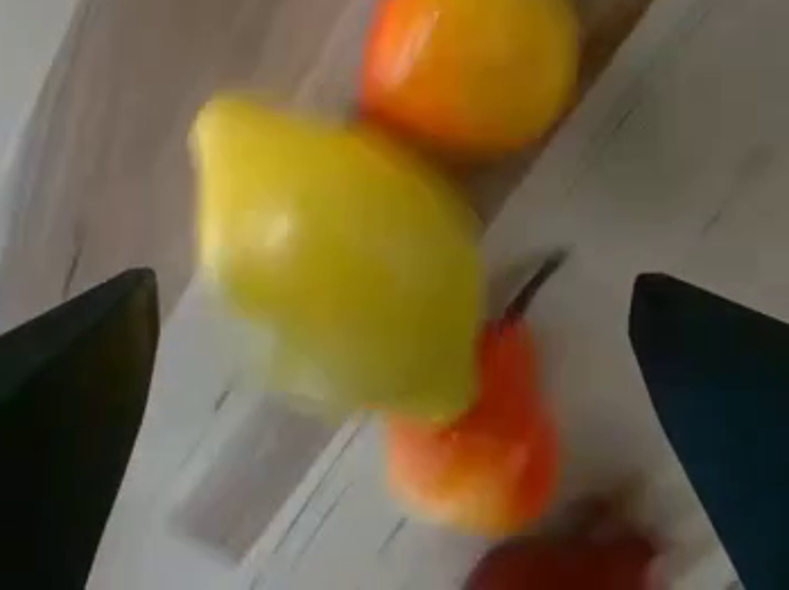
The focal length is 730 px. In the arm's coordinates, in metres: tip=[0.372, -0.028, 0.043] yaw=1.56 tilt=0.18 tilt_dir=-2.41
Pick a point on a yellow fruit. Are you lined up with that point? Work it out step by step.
Yellow fruit: pixel (335, 265)
Where the gripper would land: (396, 316)
Error right in the picture ~ -0.009 m
Error up in the picture ~ 0.008 m
Picture right, in the arm's axes = (cos(yaw), sin(yaw)) = (cos(1.56), sin(1.56)) = (0.011, 1.000)
Picture up, in the arm's axes = (-sin(yaw), cos(yaw)) = (-1.000, 0.011)
Move = error right * picture right + error up * picture up = -0.009 * (0.011, 1.000) + 0.008 * (-1.000, 0.011) = (-0.008, -0.009) m
New position = tip + move = (0.372, -0.028) + (-0.008, -0.009) = (0.364, -0.037) m
Distance to move = sqrt((-0.008)**2 + (-0.009)**2) = 0.012 m
Lined up (within 0.02 m)? 0.012 < 0.02, so yes
